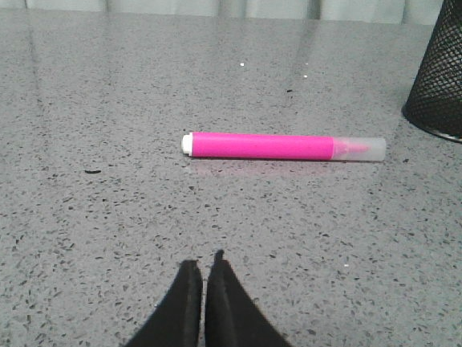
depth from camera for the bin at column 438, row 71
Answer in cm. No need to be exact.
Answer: About 30 cm.
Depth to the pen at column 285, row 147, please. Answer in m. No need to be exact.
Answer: About 0.25 m.
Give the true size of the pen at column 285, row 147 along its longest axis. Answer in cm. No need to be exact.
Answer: About 13 cm.
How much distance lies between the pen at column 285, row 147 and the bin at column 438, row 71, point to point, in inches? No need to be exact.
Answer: About 6 in.
